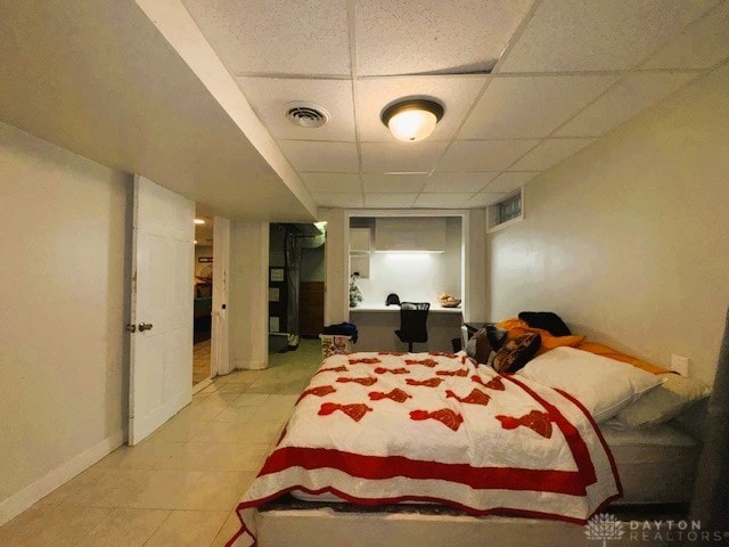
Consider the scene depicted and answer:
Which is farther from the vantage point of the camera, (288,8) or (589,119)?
(589,119)

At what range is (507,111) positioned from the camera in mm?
1871

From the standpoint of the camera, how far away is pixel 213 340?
13.3 feet

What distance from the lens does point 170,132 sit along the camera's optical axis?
68.3 inches

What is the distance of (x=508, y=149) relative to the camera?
2441 mm

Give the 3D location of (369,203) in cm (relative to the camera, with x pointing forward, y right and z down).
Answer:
(424, 8, -103)

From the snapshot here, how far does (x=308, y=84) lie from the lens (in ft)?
5.32

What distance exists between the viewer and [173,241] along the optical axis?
290 centimetres

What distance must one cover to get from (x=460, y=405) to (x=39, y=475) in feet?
8.68

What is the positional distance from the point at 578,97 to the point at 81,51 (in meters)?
2.46

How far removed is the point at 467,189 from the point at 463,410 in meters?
2.71

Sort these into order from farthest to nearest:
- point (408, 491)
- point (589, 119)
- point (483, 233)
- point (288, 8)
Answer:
point (483, 233) → point (589, 119) → point (408, 491) → point (288, 8)

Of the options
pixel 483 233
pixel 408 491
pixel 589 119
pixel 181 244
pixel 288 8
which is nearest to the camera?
pixel 288 8

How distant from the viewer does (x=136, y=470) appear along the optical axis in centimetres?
209

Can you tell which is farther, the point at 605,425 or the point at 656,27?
the point at 605,425

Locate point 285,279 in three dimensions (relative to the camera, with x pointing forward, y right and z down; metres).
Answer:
(5.87, -1.61, 0.13)

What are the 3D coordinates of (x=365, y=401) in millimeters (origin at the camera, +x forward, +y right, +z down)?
(1773, 4, 788)

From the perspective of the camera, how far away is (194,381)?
387 centimetres

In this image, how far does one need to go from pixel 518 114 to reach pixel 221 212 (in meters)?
3.44

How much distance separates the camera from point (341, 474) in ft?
4.58

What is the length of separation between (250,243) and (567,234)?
397 cm

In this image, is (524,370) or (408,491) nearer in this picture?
(408,491)

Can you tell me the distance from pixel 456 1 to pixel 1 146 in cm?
248
